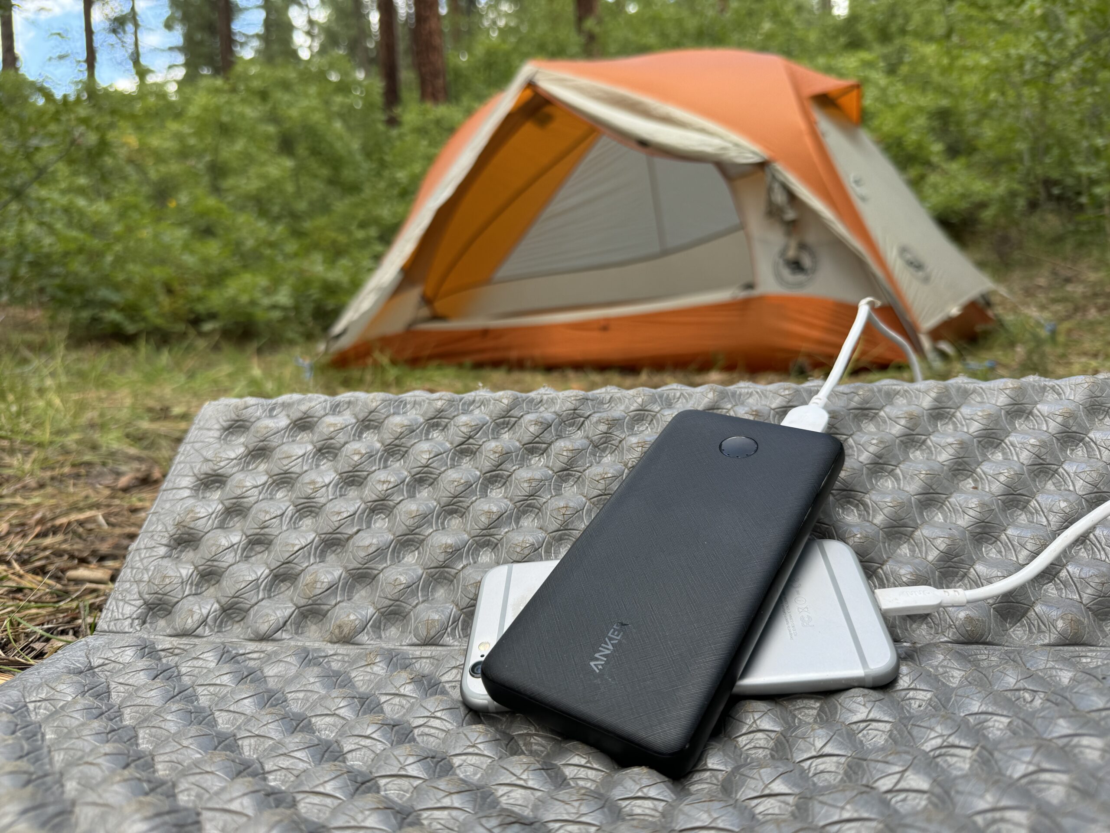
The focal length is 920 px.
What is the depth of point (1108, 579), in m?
0.322
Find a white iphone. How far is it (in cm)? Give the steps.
Position in the image: (785, 650)
Edges: (472, 627), (888, 633)
Span in the image = √((888 - 472)² + (633 - 627)²) = 416 px
Real span ≈ 13.5 cm
Distance from the camera = focal length × real span / span in the image = 920 × 13.5 / 416 = 29.9 cm
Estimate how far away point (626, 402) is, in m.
0.399
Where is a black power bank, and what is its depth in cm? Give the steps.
Position in the image: (668, 591)
Edges: (562, 731), (791, 427)
Span in the image = √((791 - 562)² + (731 - 427)²) = 381 px
Real span ≈ 12.2 cm
Distance from the camera = focal length × real span / span in the image = 920 × 12.2 / 381 = 29.5 cm
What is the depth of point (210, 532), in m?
0.375
